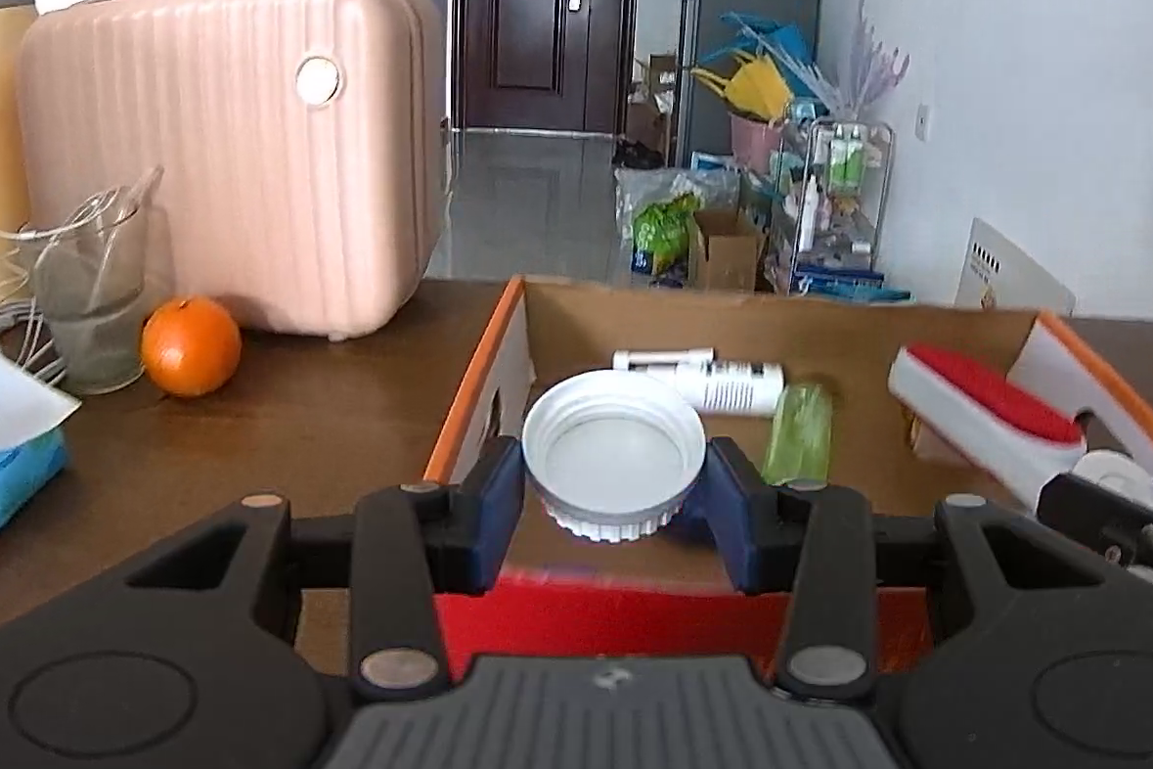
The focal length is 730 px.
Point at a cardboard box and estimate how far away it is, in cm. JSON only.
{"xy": [726, 244], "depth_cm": 223.5}
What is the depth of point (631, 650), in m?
0.212
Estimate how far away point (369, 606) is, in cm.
6.9
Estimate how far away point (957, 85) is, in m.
1.551
